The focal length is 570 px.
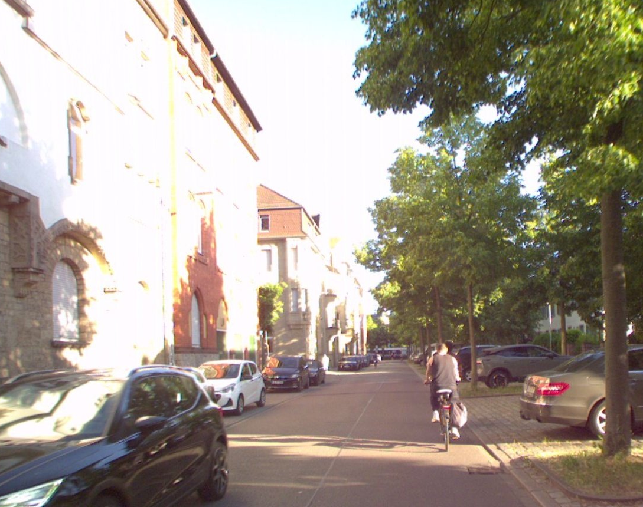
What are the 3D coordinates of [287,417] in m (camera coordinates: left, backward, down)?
(0.81, -14.12, 4.08)

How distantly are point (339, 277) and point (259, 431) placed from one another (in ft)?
199

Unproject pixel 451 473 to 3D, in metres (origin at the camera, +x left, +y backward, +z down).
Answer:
(-1.65, -6.70, 2.70)

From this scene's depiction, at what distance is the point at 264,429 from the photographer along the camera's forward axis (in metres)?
12.1

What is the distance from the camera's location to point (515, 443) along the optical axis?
8.50 metres

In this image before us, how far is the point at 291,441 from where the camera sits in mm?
10049

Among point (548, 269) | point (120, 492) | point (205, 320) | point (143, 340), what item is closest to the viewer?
point (120, 492)

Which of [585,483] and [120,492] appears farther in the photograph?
[585,483]

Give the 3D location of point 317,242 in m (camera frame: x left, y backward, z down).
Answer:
(0.01, -61.60, -1.00)

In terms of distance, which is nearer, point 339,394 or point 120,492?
point 120,492

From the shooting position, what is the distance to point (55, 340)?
14.6 m

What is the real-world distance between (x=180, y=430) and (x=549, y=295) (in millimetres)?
24529

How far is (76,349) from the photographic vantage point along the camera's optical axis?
14999 mm

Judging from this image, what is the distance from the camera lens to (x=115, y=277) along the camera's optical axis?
16.7 metres

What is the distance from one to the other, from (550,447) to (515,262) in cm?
1236

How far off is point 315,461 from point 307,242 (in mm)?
44186

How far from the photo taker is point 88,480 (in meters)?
3.93

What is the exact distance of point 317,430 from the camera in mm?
11335

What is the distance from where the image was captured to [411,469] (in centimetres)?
707

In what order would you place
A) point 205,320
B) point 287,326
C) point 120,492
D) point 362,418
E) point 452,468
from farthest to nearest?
point 287,326
point 205,320
point 362,418
point 452,468
point 120,492

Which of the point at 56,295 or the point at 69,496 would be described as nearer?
the point at 69,496

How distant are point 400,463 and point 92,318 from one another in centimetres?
1104

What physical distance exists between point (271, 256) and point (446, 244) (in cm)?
3591
